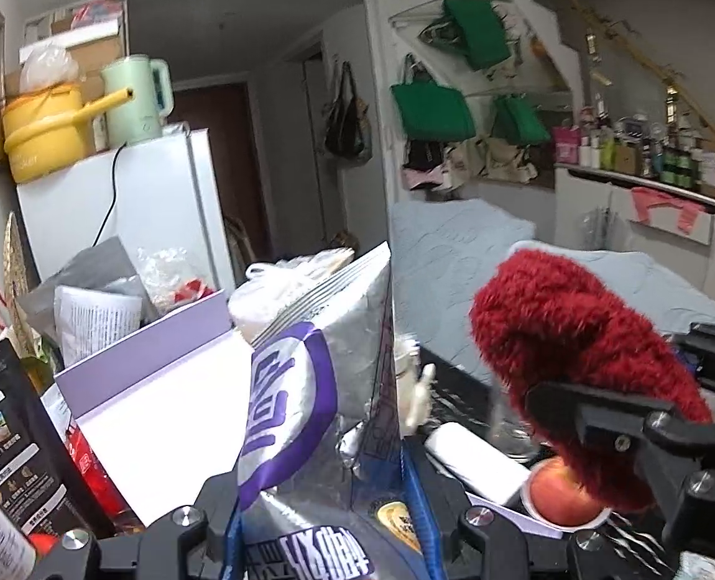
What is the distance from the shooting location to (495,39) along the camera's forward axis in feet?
6.078

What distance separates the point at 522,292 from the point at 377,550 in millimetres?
86

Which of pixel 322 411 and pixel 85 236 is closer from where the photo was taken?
pixel 322 411

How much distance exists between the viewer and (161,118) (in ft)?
2.823

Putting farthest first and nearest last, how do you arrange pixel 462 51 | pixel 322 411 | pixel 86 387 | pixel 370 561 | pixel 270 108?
pixel 270 108, pixel 462 51, pixel 86 387, pixel 322 411, pixel 370 561

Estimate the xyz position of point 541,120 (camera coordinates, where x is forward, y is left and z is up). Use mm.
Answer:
(2206, -1255, 1192)

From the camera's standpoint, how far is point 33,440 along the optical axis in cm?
21.2

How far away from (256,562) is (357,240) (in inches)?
101.05

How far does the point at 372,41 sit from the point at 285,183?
200.2 centimetres

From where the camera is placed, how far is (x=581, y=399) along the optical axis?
0.101 meters

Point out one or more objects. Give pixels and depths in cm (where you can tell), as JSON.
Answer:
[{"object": "shallow lilac box", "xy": [156, 384], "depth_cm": 36.0}, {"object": "cup", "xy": [561, 496], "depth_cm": 26.8}, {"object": "black pouch", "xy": [1, 440]}, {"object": "red plush", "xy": [579, 358], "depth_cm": 10.5}]

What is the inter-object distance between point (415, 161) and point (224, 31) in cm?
158.2

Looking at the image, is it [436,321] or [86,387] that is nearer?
[86,387]

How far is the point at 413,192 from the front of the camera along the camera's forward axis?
199.0cm

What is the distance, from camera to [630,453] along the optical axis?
85mm

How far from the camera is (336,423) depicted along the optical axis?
0.083m

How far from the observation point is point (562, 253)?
575 mm

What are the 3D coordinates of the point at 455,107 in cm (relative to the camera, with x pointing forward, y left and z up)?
(183.2, -52.8, 98.8)
